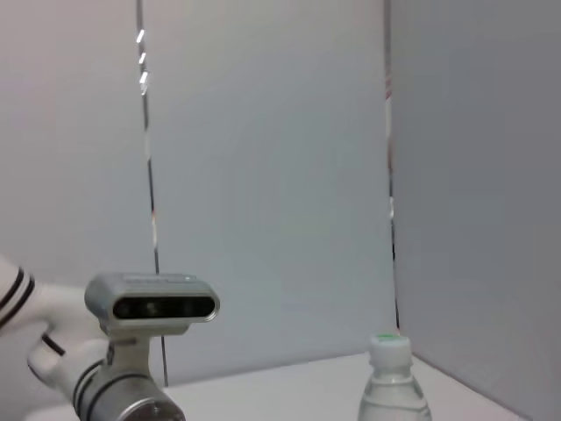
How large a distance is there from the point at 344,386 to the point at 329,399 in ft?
0.164

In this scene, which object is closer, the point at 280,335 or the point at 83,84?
the point at 83,84

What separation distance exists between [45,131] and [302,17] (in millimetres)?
423

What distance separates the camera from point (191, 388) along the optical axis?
2.613 feet

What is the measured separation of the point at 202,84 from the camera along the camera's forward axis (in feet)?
2.641

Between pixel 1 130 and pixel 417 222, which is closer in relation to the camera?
pixel 1 130

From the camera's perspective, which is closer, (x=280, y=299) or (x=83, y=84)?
(x=83, y=84)

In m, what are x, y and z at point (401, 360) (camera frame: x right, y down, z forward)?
(0.087, 0.112, 0.401)

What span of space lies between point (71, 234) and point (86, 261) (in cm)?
4.4

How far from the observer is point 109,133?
2.524ft

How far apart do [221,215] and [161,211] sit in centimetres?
9.1

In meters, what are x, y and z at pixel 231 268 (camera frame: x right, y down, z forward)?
(-0.086, 0.090, 0.837)

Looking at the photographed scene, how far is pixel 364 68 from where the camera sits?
885 millimetres

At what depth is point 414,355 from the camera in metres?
0.886

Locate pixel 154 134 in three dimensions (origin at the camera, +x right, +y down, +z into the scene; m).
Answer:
(-0.195, -0.114, 0.789)

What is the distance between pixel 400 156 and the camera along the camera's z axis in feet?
2.904

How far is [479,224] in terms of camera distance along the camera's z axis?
0.697 meters

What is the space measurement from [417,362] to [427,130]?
1.206ft

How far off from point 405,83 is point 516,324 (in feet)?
1.350

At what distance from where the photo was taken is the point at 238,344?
33.37 inches

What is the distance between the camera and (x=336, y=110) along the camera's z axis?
875 mm
